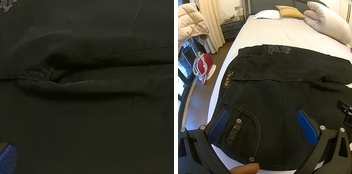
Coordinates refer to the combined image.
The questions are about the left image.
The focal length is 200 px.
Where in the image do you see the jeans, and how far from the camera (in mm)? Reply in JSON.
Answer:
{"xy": [130, 104], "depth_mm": 190}

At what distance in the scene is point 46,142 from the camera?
6.86 inches

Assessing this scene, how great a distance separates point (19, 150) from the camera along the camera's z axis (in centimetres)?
17.1

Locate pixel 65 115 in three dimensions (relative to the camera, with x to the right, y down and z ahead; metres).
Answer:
(-0.021, 0.027, 0.188)

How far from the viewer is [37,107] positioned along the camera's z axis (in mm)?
194

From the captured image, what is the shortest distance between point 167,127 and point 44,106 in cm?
12.1

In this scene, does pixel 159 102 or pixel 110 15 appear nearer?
pixel 159 102

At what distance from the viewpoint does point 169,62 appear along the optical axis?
0.216 m

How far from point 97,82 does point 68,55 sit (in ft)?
0.143

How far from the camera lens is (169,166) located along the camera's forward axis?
0.504ft

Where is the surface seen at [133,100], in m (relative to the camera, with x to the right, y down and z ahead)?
(0.046, 0.013, 0.192)

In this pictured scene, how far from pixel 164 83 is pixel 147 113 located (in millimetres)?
40

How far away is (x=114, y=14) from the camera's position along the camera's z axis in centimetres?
27.5

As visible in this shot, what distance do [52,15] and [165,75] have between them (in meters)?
0.183

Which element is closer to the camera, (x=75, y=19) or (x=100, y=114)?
(x=100, y=114)

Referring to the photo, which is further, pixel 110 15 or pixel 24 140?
pixel 110 15

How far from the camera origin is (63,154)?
0.549 feet

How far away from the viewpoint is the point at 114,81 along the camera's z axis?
19.9 cm
